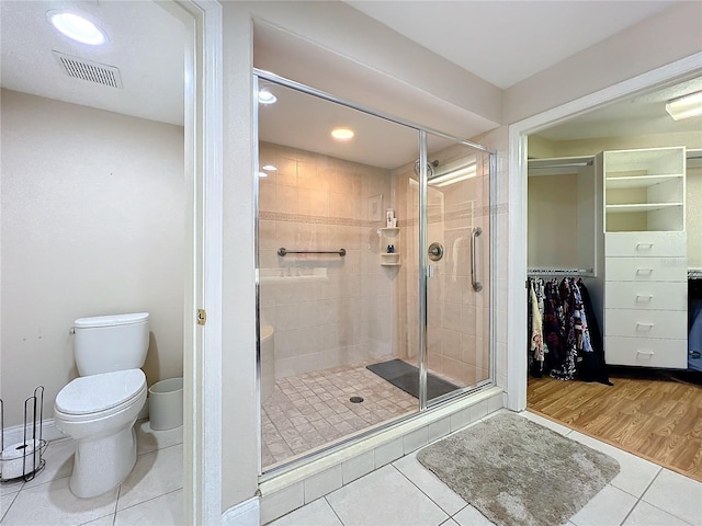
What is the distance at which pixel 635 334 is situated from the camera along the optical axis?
2592 millimetres

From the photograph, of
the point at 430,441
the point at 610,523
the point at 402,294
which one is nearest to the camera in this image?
the point at 610,523

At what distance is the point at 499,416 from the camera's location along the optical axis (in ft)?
6.65

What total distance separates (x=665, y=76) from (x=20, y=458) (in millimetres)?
3807

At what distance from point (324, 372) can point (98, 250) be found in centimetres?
196

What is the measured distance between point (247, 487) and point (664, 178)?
154 inches

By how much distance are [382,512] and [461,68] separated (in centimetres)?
254

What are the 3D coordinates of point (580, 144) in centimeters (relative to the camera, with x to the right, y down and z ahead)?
(245, -127, 310)

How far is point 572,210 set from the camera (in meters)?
3.05

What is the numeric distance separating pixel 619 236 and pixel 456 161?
1.67m

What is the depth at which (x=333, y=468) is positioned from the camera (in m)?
1.38

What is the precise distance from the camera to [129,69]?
1.56m

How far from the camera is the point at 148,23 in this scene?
1.30 meters

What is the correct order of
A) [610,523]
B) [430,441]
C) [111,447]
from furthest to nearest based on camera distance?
1. [430,441]
2. [111,447]
3. [610,523]

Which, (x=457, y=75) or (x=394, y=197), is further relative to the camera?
(x=394, y=197)

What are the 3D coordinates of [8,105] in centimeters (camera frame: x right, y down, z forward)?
(-198, -91, 168)

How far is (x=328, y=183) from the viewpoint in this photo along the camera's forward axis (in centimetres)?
279

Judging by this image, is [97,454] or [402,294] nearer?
[97,454]

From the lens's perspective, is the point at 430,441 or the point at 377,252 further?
the point at 377,252

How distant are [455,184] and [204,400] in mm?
2334

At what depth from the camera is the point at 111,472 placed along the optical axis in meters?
1.41

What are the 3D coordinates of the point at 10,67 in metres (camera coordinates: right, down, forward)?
(-1.78, -1.02, 1.52)

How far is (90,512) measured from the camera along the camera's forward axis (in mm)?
1279
